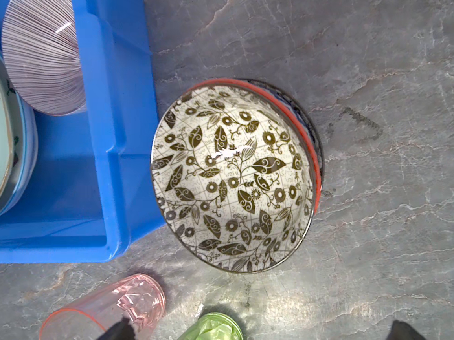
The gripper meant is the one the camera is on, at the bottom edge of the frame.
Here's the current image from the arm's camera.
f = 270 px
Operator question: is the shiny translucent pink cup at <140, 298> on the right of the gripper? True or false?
false
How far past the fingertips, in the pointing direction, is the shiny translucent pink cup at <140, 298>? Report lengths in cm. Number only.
13.5
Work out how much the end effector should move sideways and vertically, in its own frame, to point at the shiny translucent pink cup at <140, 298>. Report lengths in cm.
left 12.1 / down 13.2
